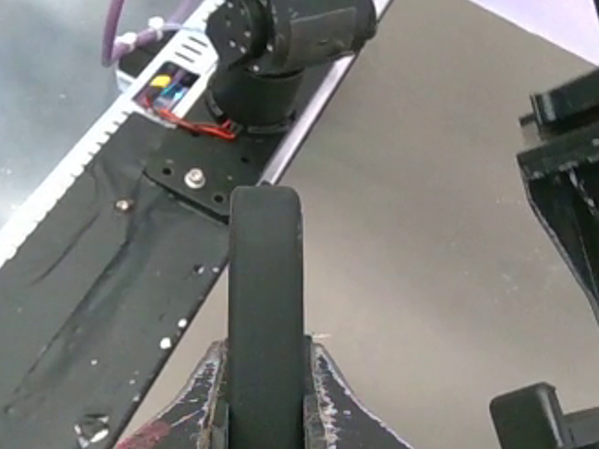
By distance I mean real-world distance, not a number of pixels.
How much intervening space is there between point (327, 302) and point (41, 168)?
0.209 metres

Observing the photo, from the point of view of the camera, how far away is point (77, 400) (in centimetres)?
39.7

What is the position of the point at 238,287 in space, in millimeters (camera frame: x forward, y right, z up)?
(118, -10, -10)

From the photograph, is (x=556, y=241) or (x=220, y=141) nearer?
(x=556, y=241)

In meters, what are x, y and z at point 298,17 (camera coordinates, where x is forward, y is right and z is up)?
(0.414, -0.001, 0.118)

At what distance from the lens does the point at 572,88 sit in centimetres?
23.0

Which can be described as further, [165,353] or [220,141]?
[220,141]

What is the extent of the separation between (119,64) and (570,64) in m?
0.407

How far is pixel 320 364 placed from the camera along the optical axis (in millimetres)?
131

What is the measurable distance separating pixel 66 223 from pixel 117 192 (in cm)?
4.1

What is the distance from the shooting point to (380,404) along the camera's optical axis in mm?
442

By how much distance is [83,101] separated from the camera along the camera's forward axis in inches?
20.12

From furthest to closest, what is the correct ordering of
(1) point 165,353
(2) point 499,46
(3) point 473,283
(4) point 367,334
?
(2) point 499,46, (3) point 473,283, (4) point 367,334, (1) point 165,353

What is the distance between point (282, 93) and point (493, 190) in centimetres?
18.8

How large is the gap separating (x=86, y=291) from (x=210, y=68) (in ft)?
0.697

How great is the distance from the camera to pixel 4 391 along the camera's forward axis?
389 mm

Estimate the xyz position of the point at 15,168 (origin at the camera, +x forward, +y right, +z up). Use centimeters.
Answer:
(46.7, -18.6, 3.6)

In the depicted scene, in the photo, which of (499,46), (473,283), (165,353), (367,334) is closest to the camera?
(165,353)

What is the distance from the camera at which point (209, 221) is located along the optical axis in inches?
19.02

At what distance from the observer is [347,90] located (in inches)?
23.01

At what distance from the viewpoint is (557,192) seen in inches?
9.82

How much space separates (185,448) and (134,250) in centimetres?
37.7
